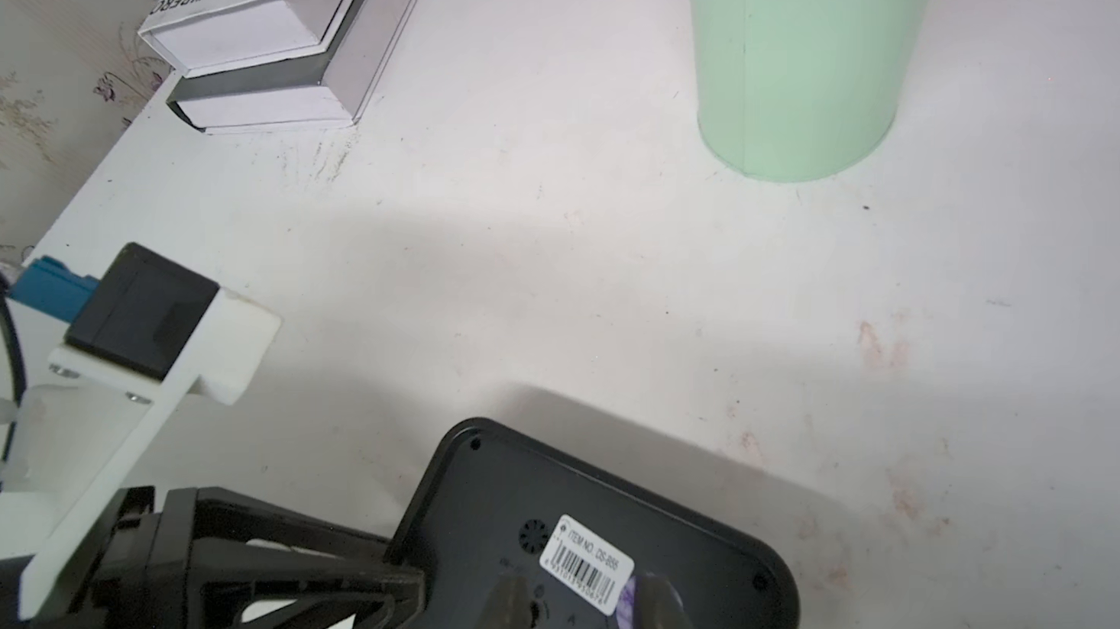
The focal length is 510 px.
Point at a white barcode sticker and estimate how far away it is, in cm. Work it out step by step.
Position in the image: (584, 562)
Endpoints: (550, 540), (621, 589)
Apparent size = sqrt((621 - 550)^2 + (589 - 540)^2) = 86 px
Actual size: about 3.0 cm
Depth = focal length * actual size / apparent size = 510 * 3.0 / 86 = 17.8 cm
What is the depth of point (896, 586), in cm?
19.1
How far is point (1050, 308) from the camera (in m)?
0.22
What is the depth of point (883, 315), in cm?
23.4
